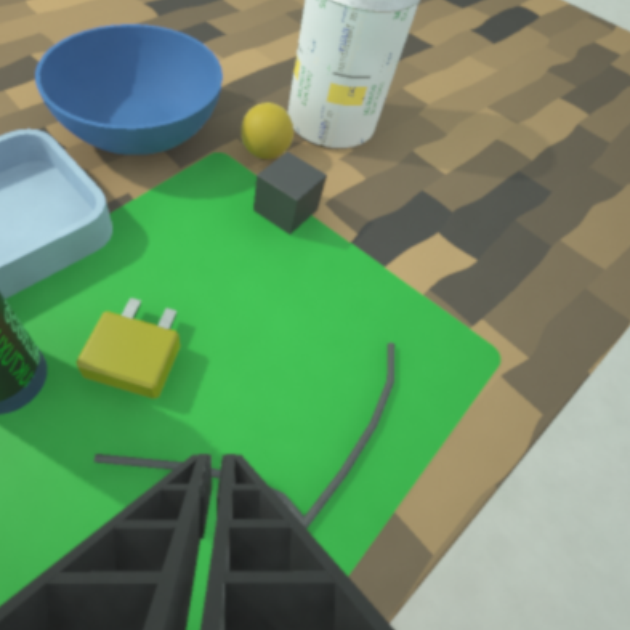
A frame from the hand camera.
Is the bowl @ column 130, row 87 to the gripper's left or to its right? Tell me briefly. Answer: My answer: left.
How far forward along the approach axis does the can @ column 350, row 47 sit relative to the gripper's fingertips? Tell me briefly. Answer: About 18.5 cm.
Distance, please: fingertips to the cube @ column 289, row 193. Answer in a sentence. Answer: The cube @ column 289, row 193 is 19.9 cm away.
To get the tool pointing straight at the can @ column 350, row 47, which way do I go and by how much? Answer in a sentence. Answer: You'd go 7.6 cm right and 20.1 cm up.
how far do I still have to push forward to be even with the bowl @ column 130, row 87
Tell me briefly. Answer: Estimated 26.7 cm.
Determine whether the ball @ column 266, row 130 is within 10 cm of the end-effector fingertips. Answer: No
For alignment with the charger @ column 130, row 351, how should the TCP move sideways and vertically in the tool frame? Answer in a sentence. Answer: 5.3 cm left and 1.5 cm up should do it.
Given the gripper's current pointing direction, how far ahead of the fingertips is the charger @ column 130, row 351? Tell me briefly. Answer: The charger @ column 130, row 351: 10.5 cm.
